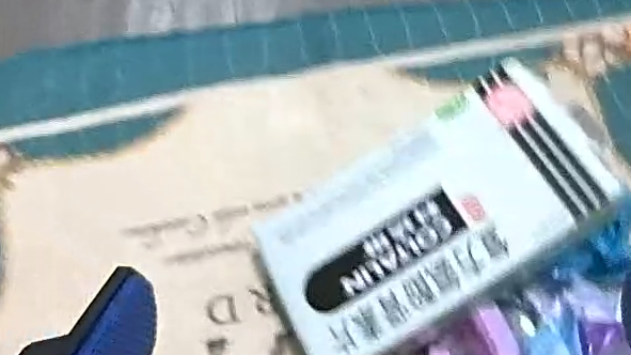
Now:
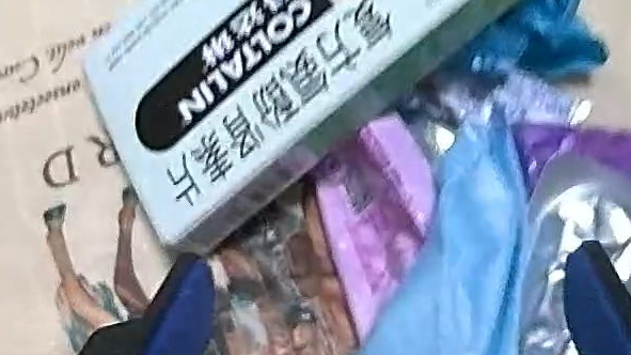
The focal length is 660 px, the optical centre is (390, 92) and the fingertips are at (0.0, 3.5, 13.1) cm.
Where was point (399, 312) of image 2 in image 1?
out of view
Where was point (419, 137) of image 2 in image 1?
[510, 322]
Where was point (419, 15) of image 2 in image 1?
[527, 243]
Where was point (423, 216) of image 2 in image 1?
out of view
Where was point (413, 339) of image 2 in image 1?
out of view
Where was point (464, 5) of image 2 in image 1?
[559, 240]
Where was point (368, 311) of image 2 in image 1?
out of view
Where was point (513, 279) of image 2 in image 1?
out of view
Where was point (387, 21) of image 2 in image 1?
[505, 245]
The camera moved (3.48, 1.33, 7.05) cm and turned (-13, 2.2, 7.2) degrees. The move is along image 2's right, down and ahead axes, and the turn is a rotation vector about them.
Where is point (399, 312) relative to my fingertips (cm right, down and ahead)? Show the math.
In image 1: out of view, so can't triangulate
Depth by eye ≈ 12.9 cm
Right of the camera ≈ 0.2 cm
Down from the camera ≈ 4.5 cm
From the fingertips = (right, down, depth) - fingertips = (0.2, 4.5, 12.9) - (0.0, 3.5, 13.1) = (0.2, 1.0, -0.2) cm
Between the fingers? yes
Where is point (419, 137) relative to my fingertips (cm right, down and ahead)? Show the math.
In image 1: (510, 322)
Lens distortion: too large to triangulate
Depth by eye ≈ 18.5 cm
Right of the camera = (x - centre x) * depth / focal length = (419 - 390) * 18.5 / 660 = 0.8 cm
Down from the camera = (y - centre y) * depth / focal length = (137 - 92) * 18.5 / 660 = 1.3 cm
From the fingertips = (right, down, depth) - fingertips = (0.8, 1.3, 18.5) - (0.0, 3.5, 13.1) = (0.8, -2.2, 5.4) cm
Between the fingers? no
